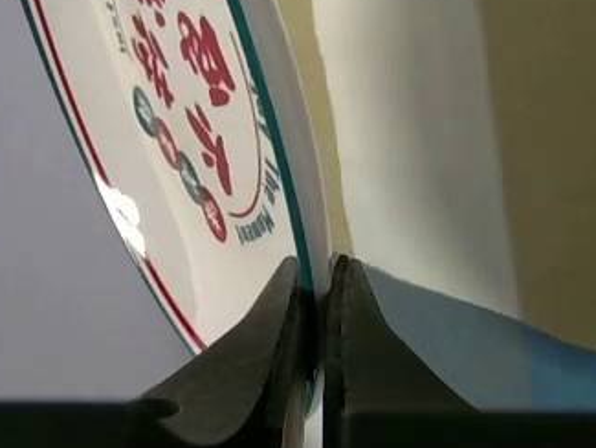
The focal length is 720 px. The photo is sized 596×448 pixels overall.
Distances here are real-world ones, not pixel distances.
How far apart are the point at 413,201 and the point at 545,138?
0.10 meters

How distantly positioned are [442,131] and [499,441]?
0.26m

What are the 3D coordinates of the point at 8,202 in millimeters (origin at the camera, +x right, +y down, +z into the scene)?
(-325, -25, 834)

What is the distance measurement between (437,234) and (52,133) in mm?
644

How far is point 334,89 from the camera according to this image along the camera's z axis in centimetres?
36.7

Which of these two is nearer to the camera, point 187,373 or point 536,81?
point 187,373

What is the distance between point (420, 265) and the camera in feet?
1.08

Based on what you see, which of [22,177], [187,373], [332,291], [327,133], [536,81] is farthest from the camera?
[22,177]

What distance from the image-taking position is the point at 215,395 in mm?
78

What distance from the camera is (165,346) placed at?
3.007 feet

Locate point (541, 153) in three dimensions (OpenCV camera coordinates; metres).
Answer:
(0.081, -0.023, 0.233)

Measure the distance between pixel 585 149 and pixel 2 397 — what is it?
0.80 m

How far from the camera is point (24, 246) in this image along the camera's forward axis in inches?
33.27

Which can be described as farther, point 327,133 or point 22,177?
point 22,177

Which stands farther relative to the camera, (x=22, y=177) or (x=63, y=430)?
(x=22, y=177)

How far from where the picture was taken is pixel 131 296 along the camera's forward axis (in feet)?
2.93

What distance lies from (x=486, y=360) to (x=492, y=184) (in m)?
0.08

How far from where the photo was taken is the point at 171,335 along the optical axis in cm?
91.7

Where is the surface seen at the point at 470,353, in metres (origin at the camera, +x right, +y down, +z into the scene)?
(0.075, 0.056, 0.309)

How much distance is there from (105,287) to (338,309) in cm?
81.0

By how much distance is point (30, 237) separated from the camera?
847mm

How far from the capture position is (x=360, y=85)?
1.116 feet

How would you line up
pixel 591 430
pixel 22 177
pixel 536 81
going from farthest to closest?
pixel 22 177 → pixel 536 81 → pixel 591 430
